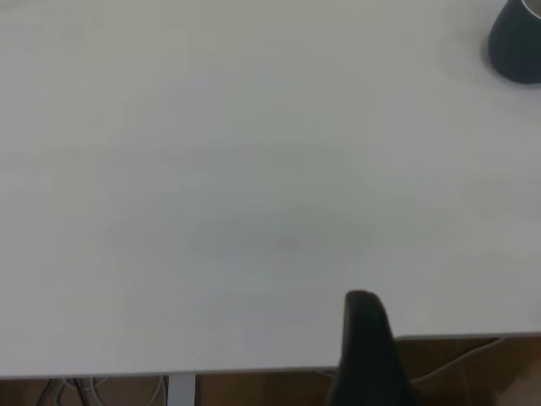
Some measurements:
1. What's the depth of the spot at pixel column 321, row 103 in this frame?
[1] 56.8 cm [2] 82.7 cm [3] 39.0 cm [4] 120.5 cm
[1]
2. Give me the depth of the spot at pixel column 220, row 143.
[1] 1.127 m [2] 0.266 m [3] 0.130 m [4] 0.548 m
[4]
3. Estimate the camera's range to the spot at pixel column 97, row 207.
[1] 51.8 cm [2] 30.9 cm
[1]
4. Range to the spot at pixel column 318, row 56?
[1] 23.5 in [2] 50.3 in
[1]
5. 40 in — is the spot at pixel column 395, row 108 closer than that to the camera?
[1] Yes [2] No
[1]
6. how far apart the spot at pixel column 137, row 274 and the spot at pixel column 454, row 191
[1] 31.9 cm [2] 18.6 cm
[1]
